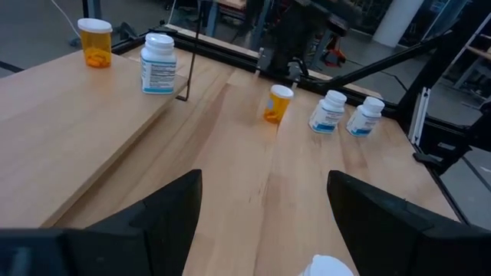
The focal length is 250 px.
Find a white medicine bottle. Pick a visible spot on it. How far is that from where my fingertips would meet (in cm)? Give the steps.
Where the fingertips would meet: pixel (270, 184), depth ≈ 11.0 cm
White medicine bottle: pixel (367, 115), depth ≈ 52.6 cm
Ahead = object depth − fingertip depth = 52.6 − 11.0 = 41.6 cm
Right of the fingertips ≈ 24.5 cm
Down from the fingertips ≈ -7.3 cm
Total distance = √(ahead² + right² + down²) = √(41.6² + 24.5² + (-7.3)²) = 48.8 cm
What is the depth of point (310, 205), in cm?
35.6
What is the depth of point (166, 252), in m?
0.07
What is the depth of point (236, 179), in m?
0.36
